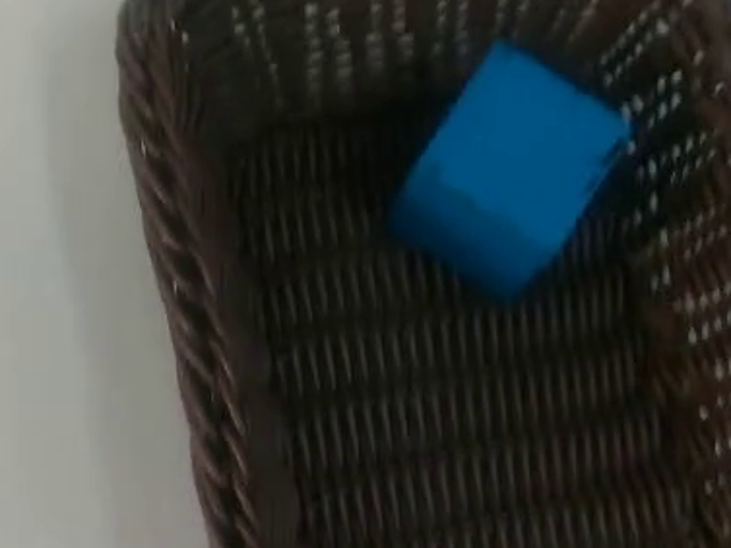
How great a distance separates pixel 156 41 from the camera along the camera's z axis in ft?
1.164

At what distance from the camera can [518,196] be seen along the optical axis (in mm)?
355

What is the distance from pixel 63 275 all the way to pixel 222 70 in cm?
8.6

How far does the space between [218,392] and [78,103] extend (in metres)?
0.141

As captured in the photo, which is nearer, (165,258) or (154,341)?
(165,258)

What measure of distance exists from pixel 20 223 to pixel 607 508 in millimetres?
216

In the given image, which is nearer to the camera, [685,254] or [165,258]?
[165,258]

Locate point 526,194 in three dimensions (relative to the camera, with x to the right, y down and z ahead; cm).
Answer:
(4.8, -2.4, 35.6)

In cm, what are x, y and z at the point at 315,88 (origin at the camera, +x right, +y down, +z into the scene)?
(-1.7, -6.3, 40.6)

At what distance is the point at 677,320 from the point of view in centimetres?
39.9

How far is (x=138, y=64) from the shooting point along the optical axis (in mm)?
351

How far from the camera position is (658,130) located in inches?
15.83

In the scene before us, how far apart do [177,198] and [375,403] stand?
97mm

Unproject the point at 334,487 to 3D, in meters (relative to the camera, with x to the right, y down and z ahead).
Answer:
(-0.010, 0.068, 0.375)

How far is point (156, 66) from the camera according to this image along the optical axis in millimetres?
352

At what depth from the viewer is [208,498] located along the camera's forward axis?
316 mm

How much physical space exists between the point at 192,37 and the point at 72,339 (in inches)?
4.16

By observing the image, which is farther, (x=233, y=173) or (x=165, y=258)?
(x=233, y=173)

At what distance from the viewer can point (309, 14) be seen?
38.2 centimetres

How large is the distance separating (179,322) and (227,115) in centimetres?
9.7

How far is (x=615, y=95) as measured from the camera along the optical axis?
0.421 metres
